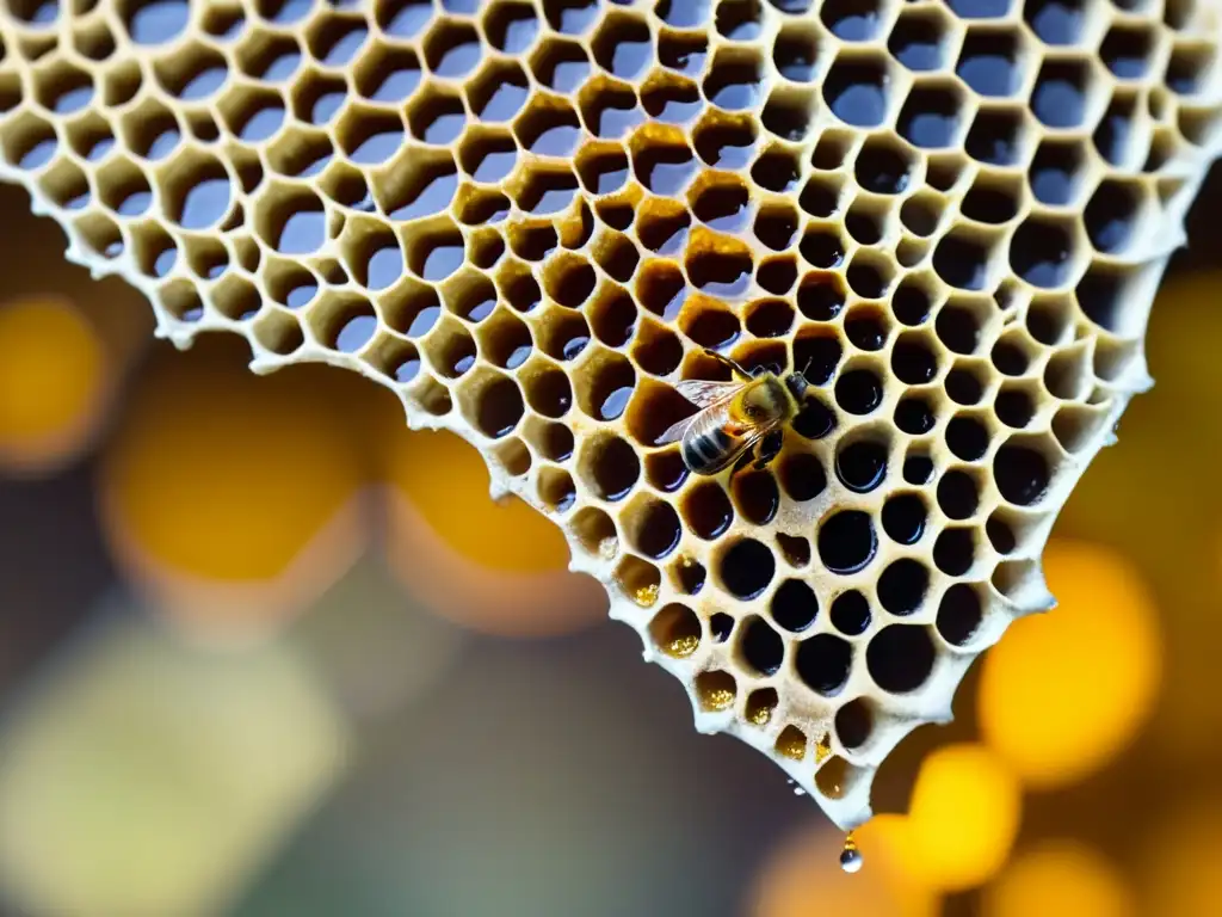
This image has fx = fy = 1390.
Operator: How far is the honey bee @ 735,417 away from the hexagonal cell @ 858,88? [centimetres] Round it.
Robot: 3 centimetres.
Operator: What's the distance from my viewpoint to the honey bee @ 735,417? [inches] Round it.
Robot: 4 inches.
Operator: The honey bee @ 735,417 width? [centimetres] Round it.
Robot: 1 centimetre.
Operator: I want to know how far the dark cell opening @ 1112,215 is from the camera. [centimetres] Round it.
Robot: 11 centimetres.
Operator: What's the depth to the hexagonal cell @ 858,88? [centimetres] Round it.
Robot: 11 centimetres.
